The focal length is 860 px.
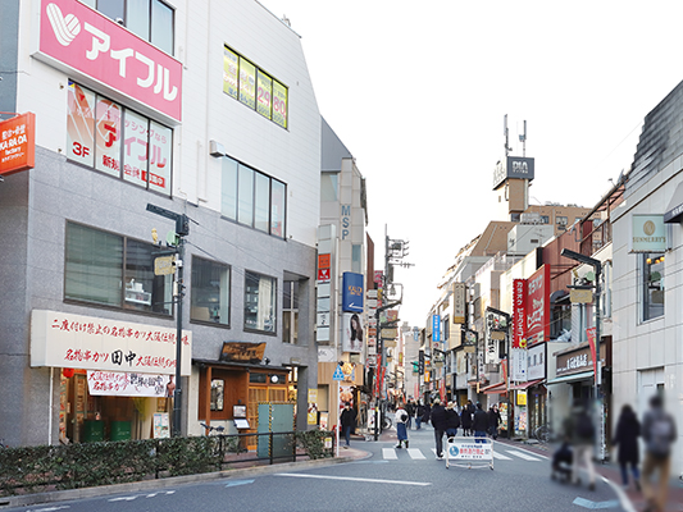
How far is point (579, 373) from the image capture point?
14.0 meters

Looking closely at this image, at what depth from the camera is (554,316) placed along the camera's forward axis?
52.6m

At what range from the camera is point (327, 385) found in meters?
51.0

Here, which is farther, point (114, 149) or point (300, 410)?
point (300, 410)

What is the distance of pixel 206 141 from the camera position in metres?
34.5

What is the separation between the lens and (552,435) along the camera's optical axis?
1.95m

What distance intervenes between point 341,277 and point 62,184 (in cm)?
2308

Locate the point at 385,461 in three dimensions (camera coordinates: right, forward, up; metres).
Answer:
(1.61, 31.71, -7.58)

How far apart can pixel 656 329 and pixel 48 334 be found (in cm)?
1685

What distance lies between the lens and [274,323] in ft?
129

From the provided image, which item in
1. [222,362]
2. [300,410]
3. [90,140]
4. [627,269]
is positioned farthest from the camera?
[300,410]

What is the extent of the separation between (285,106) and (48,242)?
18675 mm

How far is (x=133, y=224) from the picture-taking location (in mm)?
29486

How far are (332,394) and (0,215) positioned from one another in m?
28.4

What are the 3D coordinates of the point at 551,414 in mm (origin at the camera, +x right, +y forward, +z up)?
(483, 1976, -364)

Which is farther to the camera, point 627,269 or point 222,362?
point 222,362

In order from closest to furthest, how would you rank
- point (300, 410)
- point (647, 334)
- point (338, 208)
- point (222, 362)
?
point (647, 334), point (222, 362), point (300, 410), point (338, 208)

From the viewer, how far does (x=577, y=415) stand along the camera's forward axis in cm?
180

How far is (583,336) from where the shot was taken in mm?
45166

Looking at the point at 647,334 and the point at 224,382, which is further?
the point at 224,382

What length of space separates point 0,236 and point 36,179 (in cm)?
200

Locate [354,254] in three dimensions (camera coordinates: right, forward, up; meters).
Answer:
(0.90, 60.37, 0.13)

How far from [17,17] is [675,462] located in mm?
26418
